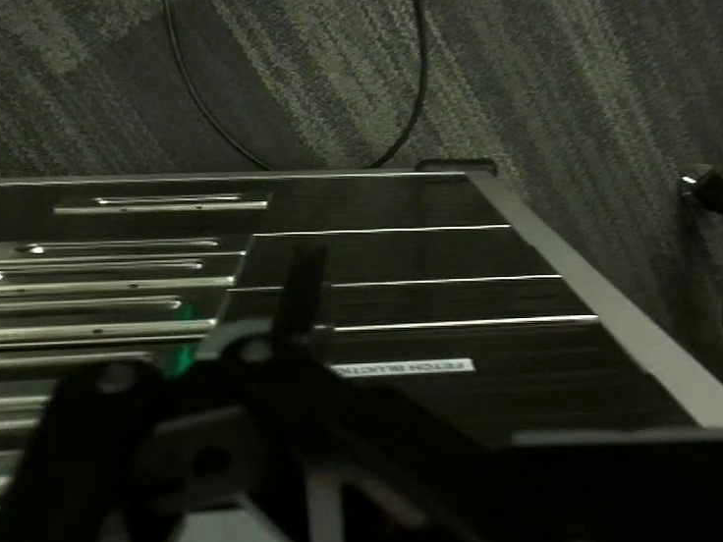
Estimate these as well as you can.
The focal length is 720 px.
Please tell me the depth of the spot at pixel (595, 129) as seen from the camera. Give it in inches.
About 45.4 inches.

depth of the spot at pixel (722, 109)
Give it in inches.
45.2 inches.

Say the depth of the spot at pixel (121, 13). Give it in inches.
I'd say 40.3 inches.

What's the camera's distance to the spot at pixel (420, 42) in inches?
Looks like 42.7 inches.

